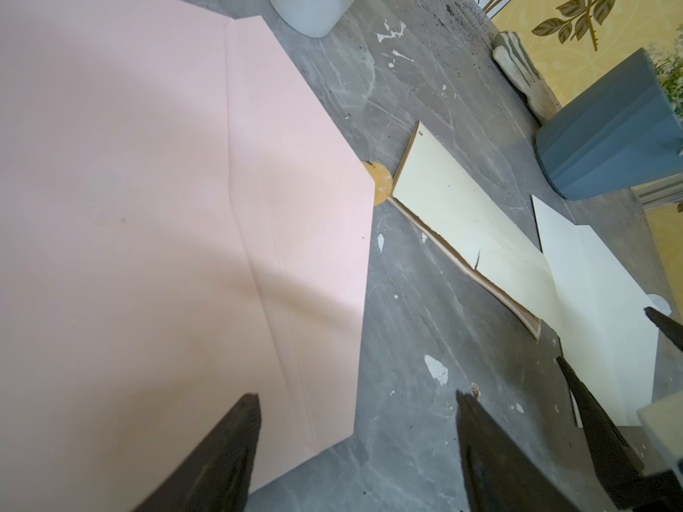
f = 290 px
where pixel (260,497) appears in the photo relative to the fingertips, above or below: below
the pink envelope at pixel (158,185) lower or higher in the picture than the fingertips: higher
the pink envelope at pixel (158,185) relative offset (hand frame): left by 8 centimeters / up by 6 centimeters / forward by 6 centimeters
